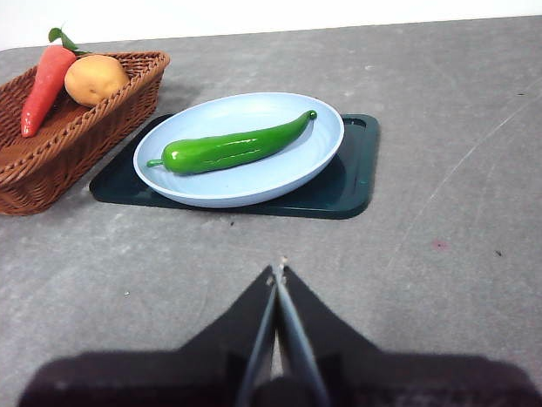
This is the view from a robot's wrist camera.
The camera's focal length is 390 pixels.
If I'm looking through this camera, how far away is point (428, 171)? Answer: Around 0.342 m.
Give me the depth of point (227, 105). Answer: Point (227, 105) sits about 0.453 m away.
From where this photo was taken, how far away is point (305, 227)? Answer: It's 0.309 m away.
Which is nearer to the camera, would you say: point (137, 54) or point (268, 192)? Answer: Looks like point (268, 192).
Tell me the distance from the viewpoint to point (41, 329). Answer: About 0.265 m from the camera.
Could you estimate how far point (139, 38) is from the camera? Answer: Point (139, 38) sits about 0.801 m away.
